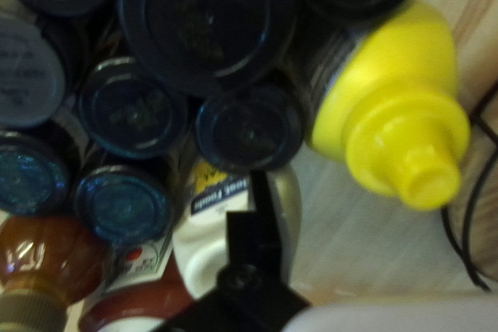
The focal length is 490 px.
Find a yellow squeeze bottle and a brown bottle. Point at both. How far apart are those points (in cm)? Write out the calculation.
Yellow squeeze bottle: at (378, 74), depth ≈ 16.2 cm
Brown bottle: at (51, 256), depth ≈ 21.7 cm
Gap across the image ≈ 14.5 cm
Depth gap = 21.7 − 16.2 = 5.5 cm
Straight-line distance = √(gap across the image² + depth gap²) = √(14.5² + 5.5²) = 15.5 cm
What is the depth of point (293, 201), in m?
0.223
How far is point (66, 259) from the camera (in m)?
0.219
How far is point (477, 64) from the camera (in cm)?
28.7
